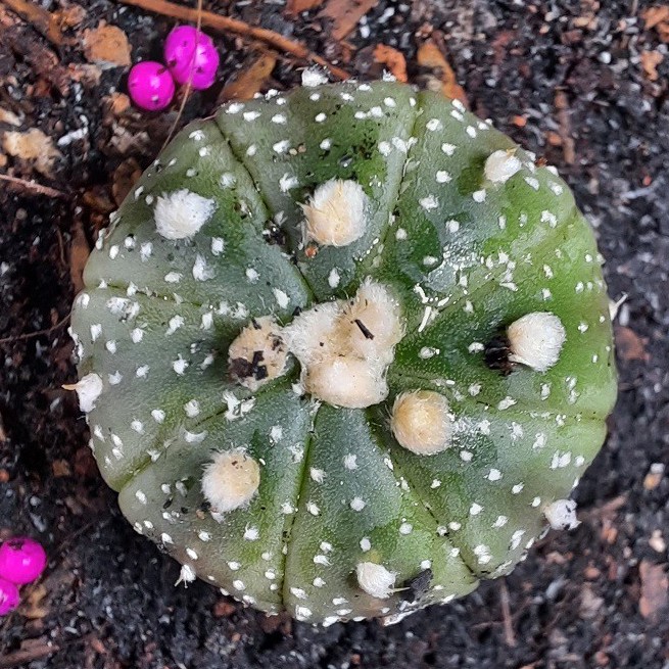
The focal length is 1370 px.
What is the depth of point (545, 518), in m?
0.105
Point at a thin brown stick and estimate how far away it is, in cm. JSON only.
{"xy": [507, 614], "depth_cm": 12.6}
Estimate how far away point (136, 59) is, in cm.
12.5
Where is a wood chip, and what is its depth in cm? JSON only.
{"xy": [440, 72], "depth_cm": 12.6}
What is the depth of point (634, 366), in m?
0.128
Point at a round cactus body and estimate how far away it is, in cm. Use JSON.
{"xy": [345, 350], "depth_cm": 9.6}
